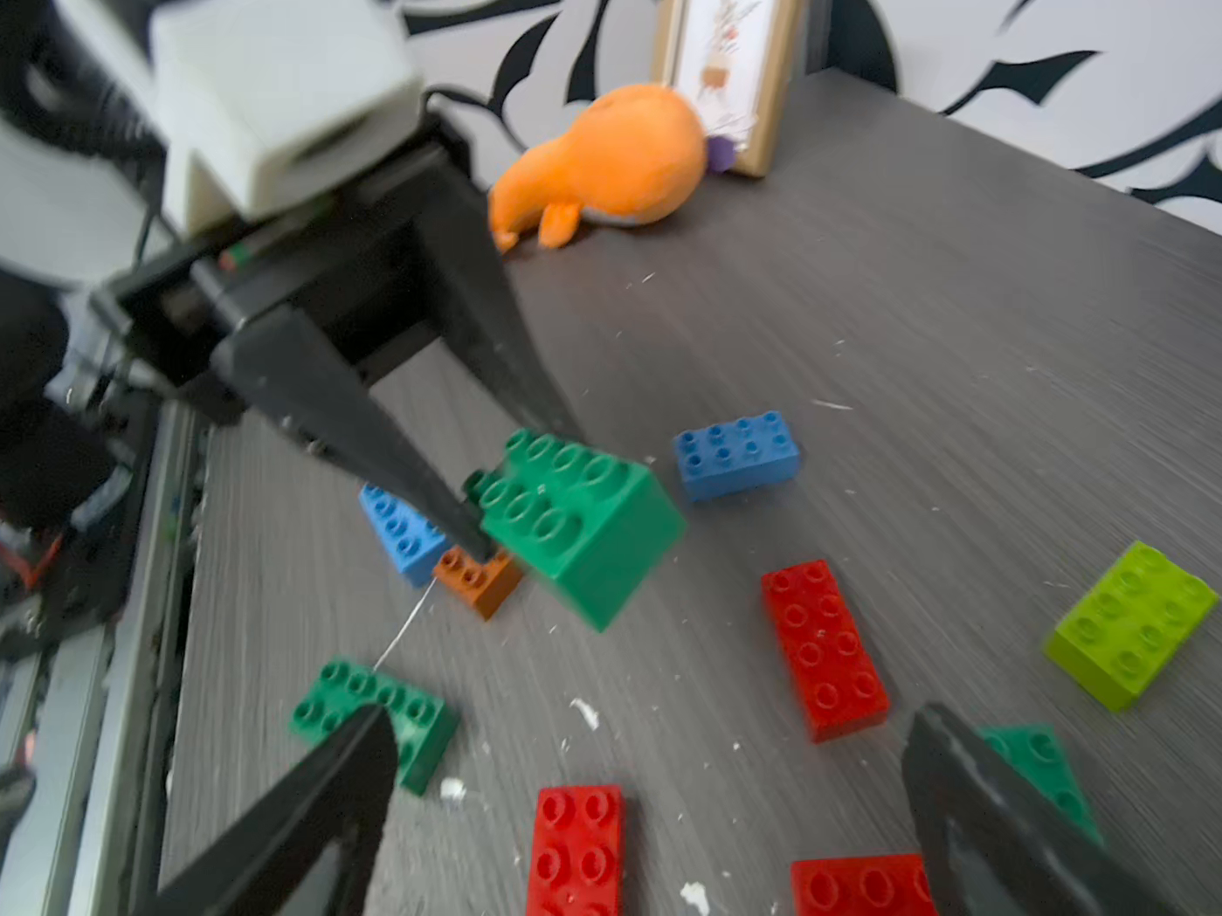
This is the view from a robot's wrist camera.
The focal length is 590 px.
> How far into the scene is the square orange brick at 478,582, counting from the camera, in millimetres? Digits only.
288
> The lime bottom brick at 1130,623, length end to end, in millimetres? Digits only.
66
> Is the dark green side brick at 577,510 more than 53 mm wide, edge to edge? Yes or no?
No.
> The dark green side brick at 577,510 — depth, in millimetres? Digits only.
141
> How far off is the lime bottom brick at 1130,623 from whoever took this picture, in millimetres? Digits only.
236
